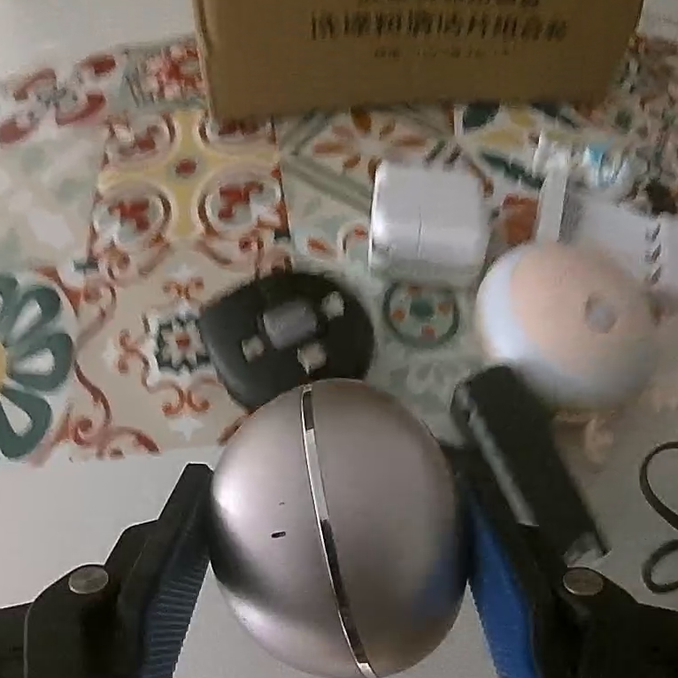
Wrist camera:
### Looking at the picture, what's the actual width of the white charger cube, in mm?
Around 43 millimeters across.

